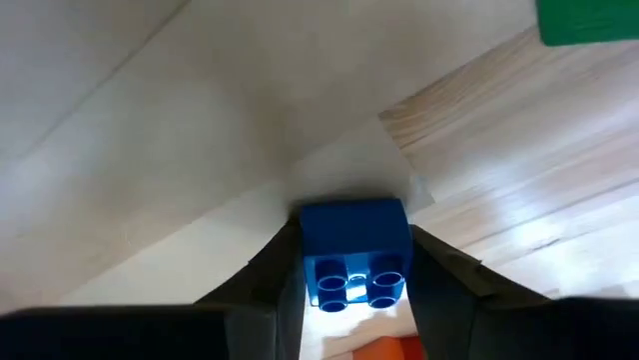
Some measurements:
For it to be horizontally centred in the picture, the green block at x=577, y=21 would have to travel to the left.
the small blue block at x=357, y=236 is the destination; in depth from the camera, the green block at x=577, y=21 goes farther
direction to move the green block at x=577, y=21 to reach the small blue block at x=357, y=236, left or right: left
the on-screen vertical direction for getting the green block at x=577, y=21 to the small blue block at x=357, y=236 is down
